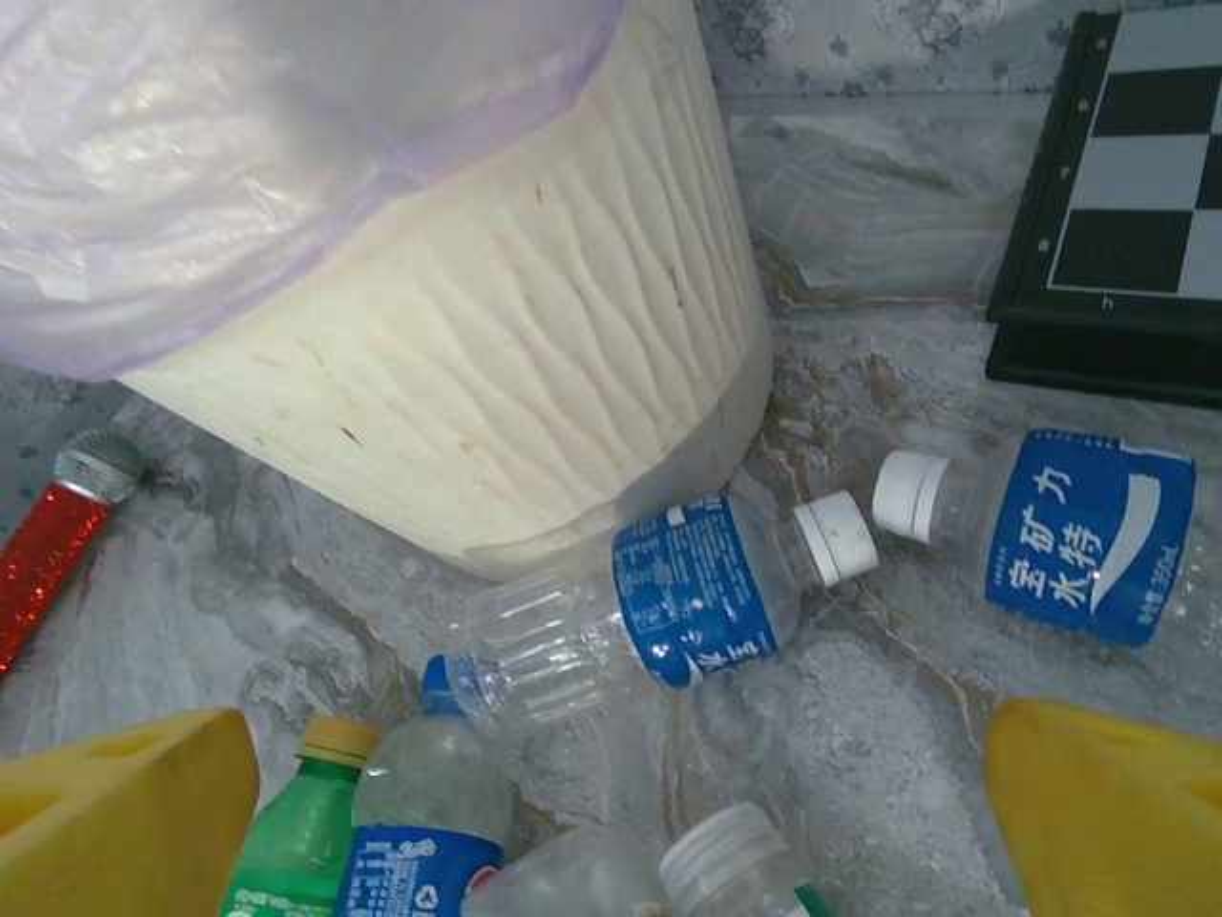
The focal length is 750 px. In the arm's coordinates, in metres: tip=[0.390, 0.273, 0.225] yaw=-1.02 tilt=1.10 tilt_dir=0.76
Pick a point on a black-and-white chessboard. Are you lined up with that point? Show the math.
Black-and-white chessboard: pixel (1104, 304)
Where the gripper would land if it went straight down: (854, 887)
Gap right in the picture ≈ 0.131 m
Gap up in the picture ≈ 0.174 m
Picture right, in the arm's axes = (cos(yaw), sin(yaw)) = (cos(-1.02), sin(-1.02)) = (0.523, -0.852)
Picture up, in the arm's axes = (-sin(yaw), cos(yaw)) = (0.852, 0.523)
Move = gap right × picture right + gap up × picture up = 0.131 × (0.523, -0.852) + 0.174 × (0.852, 0.523) = (0.217, -0.021) m
New position = tip + move = (0.390, 0.273) + (0.217, -0.021) = (0.607, 0.252) m
Distance to move = √(0.217² + (-0.021)²) = 0.218 m
Lined up (within 0.02 m)? 0.218 ≥ 0.02, so no
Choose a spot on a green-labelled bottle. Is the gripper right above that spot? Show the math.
Green-labelled bottle: pixel (294, 851)
Where the gripper would land if it went straight down: (854, 887)
Gap right in the picture ≈ -0.193 m
Gap up in the picture ≈ 0.016 m
Picture right, in the arm's axes = (cos(yaw), sin(yaw)) = (cos(-1.02), sin(-1.02)) = (0.523, -0.852)
Picture up, in the arm's axes = (-sin(yaw), cos(yaw)) = (0.852, 0.523)
Move = gap right × picture right + gap up × picture up = -0.193 × (0.523, -0.852) + 0.016 × (0.852, 0.523) = (-0.087, 0.173) m
New position = tip + move = (0.390, 0.273) + (-0.087, 0.173) = (0.303, 0.446) m
Distance to move = √((-0.087)² + 0.173²) = 0.194 m
Lined up (within 0.02 m)? 0.194 ≥ 0.02, so no
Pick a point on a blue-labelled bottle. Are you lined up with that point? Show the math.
Blue-labelled bottle: pixel (1089, 533)
Where the gripper would land if it went straight down: (854, 887)
Gap right in the picture ≈ 0.092 m
Gap up in the picture ≈ 0.079 m
Picture right, in the arm's axes = (cos(yaw), sin(yaw)) = (cos(-1.02), sin(-1.02)) = (0.523, -0.852)
Picture up, in the arm's axes = (-sin(yaw), cos(yaw)) = (0.852, 0.523)
Move = gap right × picture right + gap up × picture up = 0.092 × (0.523, -0.852) + 0.079 × (0.852, 0.523) = (0.115, -0.037) m
New position = tip + move = (0.390, 0.273) + (0.115, -0.037) = (0.505, 0.236) m
Distance to move = √(0.115² + (-0.037)²) = 0.121 m
Lined up (within 0.02 m)? 0.121 ≥ 0.02, so no
